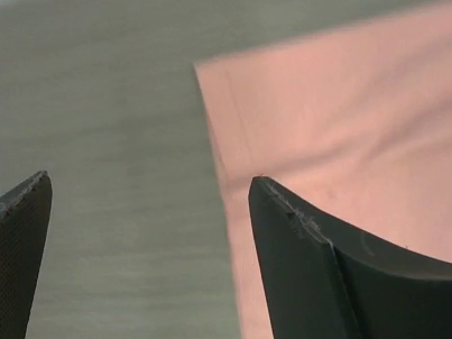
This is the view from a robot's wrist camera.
The straight-line distance between the gripper tips and the pink cloth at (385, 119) is 268 mm.
